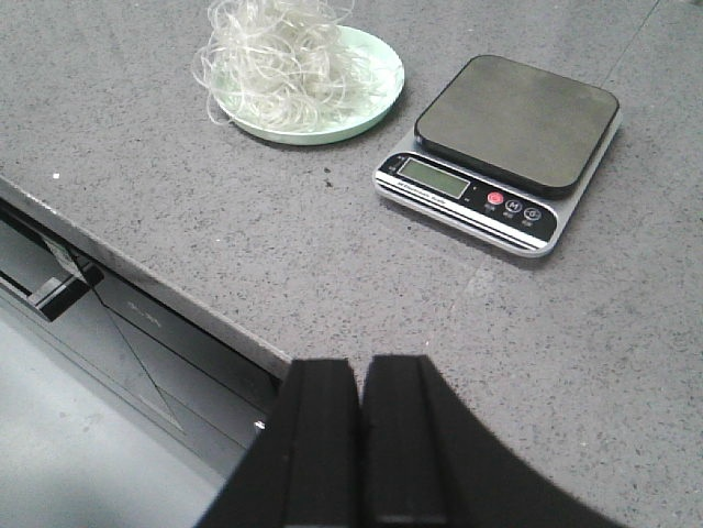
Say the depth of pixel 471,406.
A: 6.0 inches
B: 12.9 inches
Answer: B
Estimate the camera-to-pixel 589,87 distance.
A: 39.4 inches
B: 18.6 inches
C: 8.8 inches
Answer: B
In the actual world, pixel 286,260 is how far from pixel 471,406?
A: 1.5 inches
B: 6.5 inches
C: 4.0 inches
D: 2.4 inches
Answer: B
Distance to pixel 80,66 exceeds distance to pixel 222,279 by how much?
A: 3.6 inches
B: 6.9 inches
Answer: B
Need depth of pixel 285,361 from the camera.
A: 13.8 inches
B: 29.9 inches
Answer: A
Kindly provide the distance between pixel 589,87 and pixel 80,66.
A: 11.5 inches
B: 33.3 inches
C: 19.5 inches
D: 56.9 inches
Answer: C
